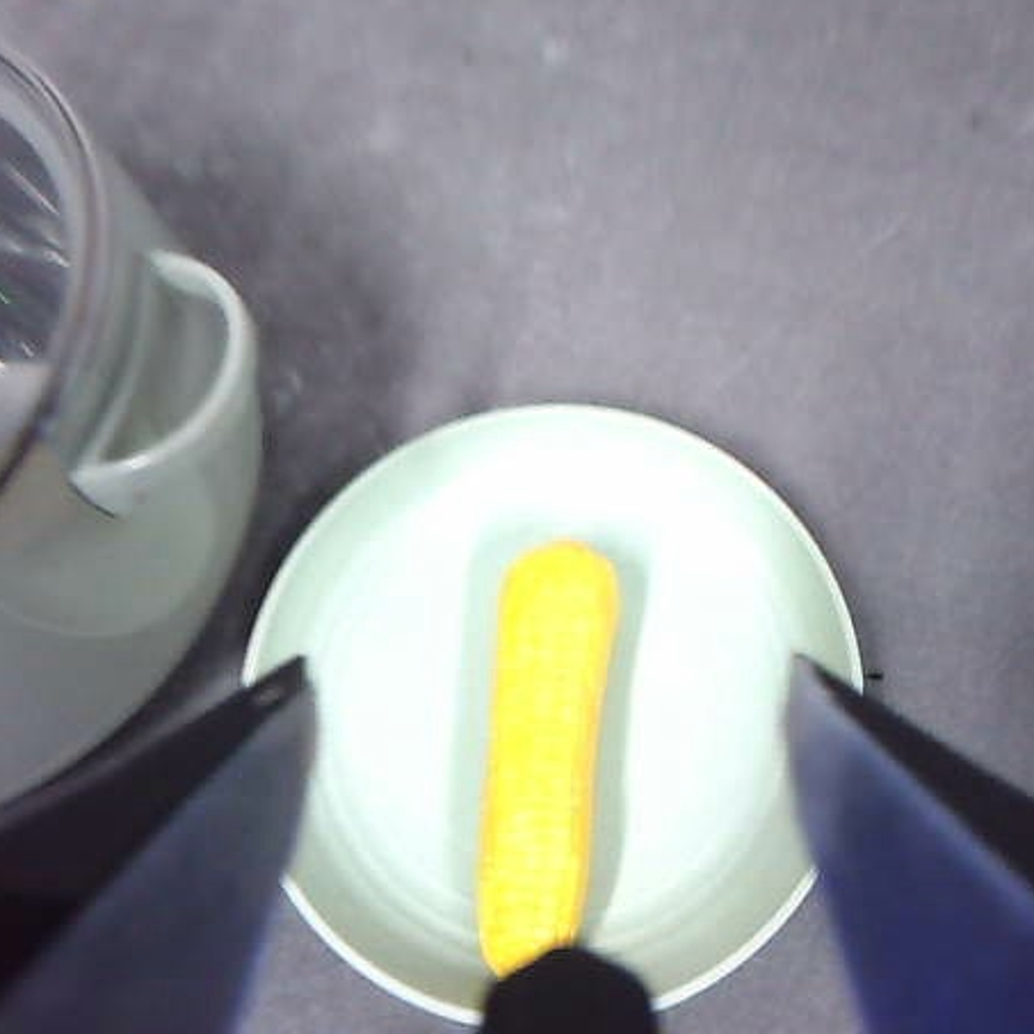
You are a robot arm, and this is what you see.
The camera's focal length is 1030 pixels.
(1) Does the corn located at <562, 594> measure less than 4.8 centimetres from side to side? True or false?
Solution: True
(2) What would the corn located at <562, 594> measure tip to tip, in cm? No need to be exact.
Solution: 13 centimetres
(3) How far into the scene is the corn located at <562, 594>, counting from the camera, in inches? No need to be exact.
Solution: 13 inches
